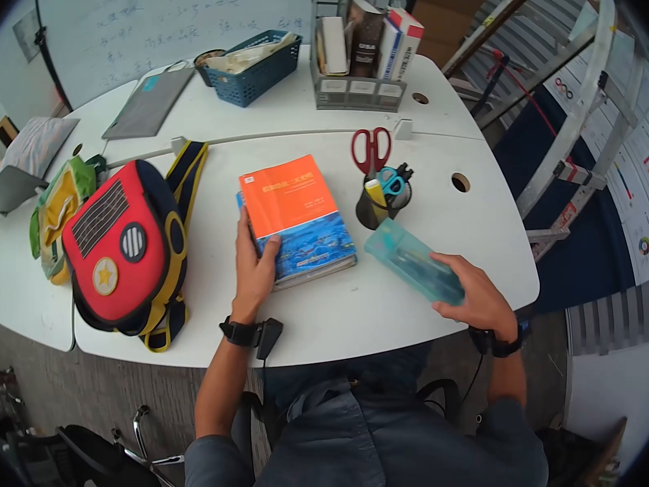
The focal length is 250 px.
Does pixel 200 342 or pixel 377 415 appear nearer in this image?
pixel 377 415

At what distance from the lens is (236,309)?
1.177ft

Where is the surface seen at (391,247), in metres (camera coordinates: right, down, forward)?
(0.108, 0.007, 0.397)

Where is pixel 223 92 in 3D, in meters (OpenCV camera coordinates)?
(-0.273, -0.407, 0.545)

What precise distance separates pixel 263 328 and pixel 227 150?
1.351 ft

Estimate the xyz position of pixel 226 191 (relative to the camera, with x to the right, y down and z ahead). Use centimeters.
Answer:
(-20.6, -10.9, 48.8)

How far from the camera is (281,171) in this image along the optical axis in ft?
1.46

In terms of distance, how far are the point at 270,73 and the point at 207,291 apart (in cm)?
57.4

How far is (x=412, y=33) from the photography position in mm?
378

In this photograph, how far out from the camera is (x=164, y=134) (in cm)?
52.4

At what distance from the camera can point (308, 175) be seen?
1.461 ft

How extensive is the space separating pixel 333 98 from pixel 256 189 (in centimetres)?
34.4

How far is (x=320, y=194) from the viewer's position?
43.4 cm

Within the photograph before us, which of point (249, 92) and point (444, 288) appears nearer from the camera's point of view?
point (444, 288)

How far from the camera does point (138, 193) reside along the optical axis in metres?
0.31

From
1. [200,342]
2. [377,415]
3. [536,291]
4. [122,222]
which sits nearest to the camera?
[122,222]

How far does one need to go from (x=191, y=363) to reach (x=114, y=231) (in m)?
0.29

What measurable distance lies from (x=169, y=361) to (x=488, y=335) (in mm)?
582

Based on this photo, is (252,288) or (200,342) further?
(200,342)

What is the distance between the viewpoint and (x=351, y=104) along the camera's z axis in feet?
1.92

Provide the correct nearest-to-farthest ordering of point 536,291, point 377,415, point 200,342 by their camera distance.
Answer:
point 377,415, point 200,342, point 536,291

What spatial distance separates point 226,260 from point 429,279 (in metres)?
0.37

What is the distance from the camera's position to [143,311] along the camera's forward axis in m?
0.30
